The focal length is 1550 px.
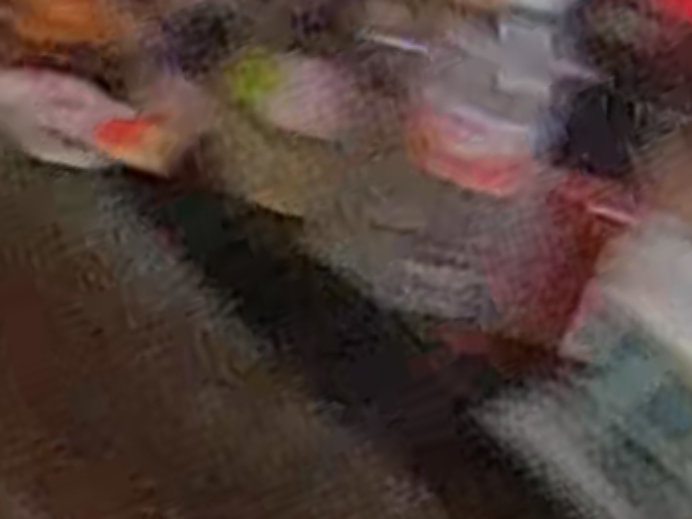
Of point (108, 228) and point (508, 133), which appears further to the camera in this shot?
point (108, 228)

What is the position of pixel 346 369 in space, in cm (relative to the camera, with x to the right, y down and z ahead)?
(0.0, 6.3, 88.6)

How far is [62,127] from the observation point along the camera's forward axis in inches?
35.48

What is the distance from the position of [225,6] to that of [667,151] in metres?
0.277

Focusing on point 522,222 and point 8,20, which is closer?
point 522,222

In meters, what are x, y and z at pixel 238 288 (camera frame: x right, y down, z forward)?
(-0.062, 0.017, 0.900)

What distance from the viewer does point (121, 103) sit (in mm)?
899

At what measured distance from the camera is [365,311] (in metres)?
0.867

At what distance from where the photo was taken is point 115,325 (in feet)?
3.079

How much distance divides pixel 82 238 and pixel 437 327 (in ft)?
0.741

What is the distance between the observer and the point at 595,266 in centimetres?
82.2

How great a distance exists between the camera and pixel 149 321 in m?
0.930

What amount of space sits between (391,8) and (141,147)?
16.6cm

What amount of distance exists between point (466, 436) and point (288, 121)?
0.203m

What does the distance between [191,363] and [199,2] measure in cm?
21.7

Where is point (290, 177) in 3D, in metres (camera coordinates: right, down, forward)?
(-0.031, -0.047, 0.873)

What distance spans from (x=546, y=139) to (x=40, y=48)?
322 millimetres

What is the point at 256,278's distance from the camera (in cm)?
89.3

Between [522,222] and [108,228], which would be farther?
[108,228]

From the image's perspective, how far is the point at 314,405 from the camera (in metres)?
0.901

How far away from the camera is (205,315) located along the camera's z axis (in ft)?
3.003
